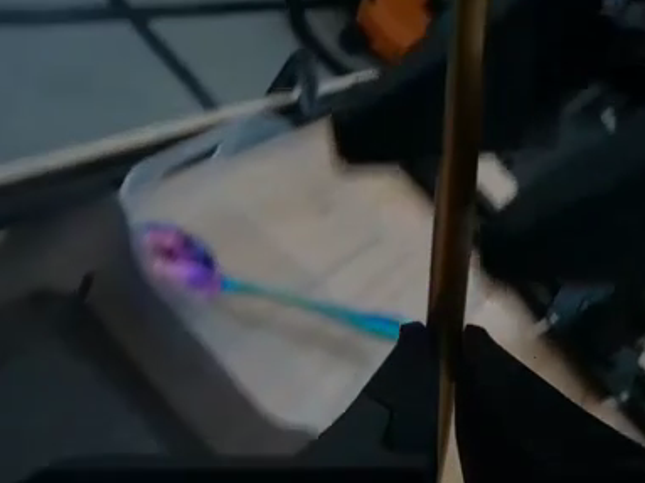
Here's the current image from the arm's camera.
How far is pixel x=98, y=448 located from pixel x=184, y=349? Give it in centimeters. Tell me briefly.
As the crow flies, pixel x=98, y=448 to pixel x=184, y=349 is 6.4 cm.

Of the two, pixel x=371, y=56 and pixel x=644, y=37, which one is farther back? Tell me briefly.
Between pixel x=371, y=56 and pixel x=644, y=37, the object deeper in the scene is pixel x=371, y=56.

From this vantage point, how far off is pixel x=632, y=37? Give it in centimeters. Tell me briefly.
From the viewpoint of this photo, pixel x=632, y=37 is 12.1 cm away.

